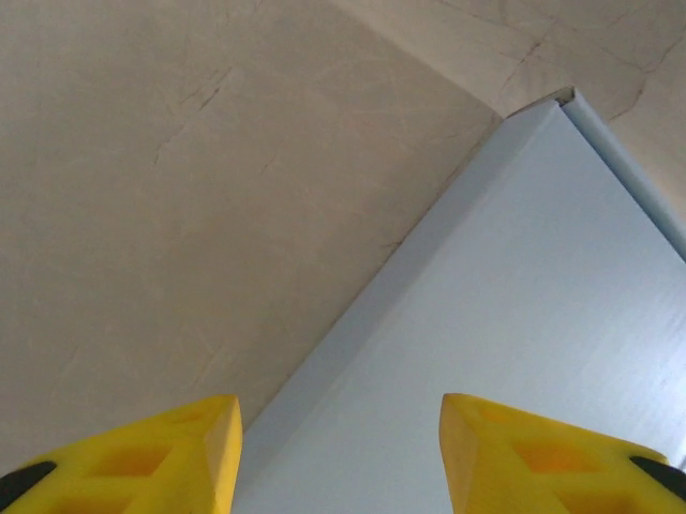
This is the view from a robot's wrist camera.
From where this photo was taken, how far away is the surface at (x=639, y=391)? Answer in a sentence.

From the viewpoint of this photo, the surface at (x=639, y=391) is 15.0 cm away.

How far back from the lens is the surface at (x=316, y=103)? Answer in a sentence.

The surface at (x=316, y=103) lies at roughly 14.2 cm from the camera.

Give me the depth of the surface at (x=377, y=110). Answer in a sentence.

The surface at (x=377, y=110) has a depth from the camera of 14.7 cm.

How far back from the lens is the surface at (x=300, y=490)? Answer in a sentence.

Measured from the camera, the surface at (x=300, y=490) is 12.2 cm away.

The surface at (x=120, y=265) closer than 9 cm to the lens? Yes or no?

No

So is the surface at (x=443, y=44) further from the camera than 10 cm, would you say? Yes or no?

Yes

